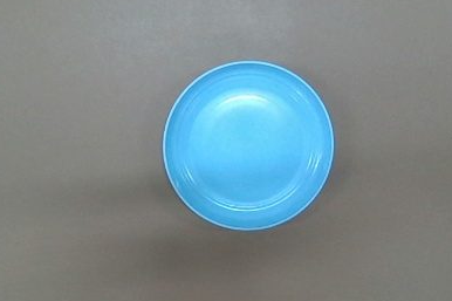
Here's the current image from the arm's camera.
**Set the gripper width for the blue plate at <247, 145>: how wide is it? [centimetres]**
19.7 centimetres.

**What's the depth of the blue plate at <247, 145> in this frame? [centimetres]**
54.4 centimetres.

